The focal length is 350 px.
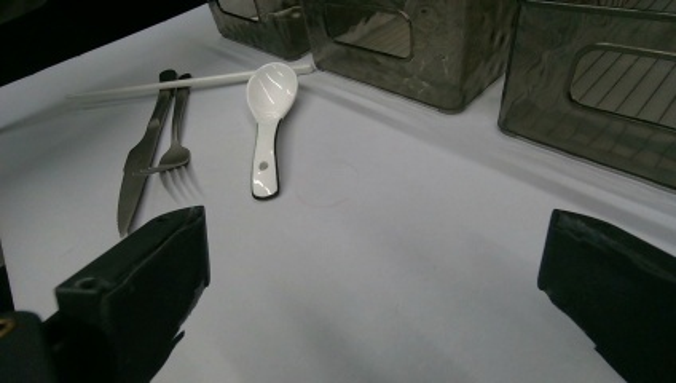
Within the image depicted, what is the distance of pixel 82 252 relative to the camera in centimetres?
20.8

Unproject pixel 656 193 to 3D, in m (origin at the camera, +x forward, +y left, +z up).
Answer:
(0.160, -0.148, -0.001)

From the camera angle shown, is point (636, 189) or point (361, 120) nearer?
point (636, 189)

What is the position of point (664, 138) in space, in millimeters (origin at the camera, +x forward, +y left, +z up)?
(157, -149, 24)

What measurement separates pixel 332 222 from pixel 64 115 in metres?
0.331

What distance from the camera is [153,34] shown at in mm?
480

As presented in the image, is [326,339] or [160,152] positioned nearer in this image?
[326,339]

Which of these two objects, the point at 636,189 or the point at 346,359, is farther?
the point at 636,189

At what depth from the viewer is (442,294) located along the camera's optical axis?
14.7 centimetres

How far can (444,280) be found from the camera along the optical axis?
0.497 feet

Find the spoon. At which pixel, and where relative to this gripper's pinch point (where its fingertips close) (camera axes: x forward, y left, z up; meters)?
[270,120], offset (0.139, 0.058, 0.058)

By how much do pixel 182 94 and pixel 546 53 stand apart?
11.60 inches

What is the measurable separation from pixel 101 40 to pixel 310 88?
41.6cm

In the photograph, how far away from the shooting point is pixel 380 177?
0.667 feet

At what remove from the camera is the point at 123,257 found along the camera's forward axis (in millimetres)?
62

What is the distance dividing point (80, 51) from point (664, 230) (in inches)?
25.92

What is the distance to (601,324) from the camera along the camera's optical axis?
6.9 cm

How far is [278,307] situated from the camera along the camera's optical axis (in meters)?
0.158
